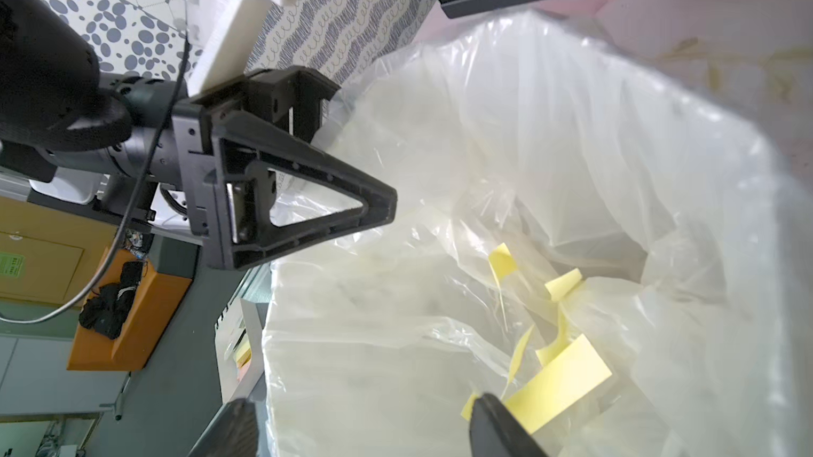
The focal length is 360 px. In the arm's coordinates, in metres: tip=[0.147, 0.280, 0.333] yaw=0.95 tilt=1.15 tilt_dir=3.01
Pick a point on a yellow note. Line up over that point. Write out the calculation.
Yellow note: pixel (576, 371)
Going straight down, the gripper lands at: (560, 417)
Offset right in the picture ≈ 0.012 m
Offset up in the picture ≈ 0.019 m
Picture right, in the arm's axes = (cos(yaw), sin(yaw)) = (cos(0.95), sin(0.95)) = (0.582, 0.813)
Picture up, in the arm's axes = (-sin(yaw), cos(yaw)) = (-0.813, 0.582)
Move = offset right * picture right + offset up * picture up = 0.012 * (0.582, 0.813) + 0.019 * (-0.813, 0.582) = (-0.008, 0.021) m
New position = tip + move = (0.147, 0.280) + (-0.008, 0.021) = (0.139, 0.301) m
Distance to move = sqrt((-0.008)^2 + 0.021^2) = 0.022 m
Already lined up (within 0.02 m)? 0.022 >= 0.02, so no
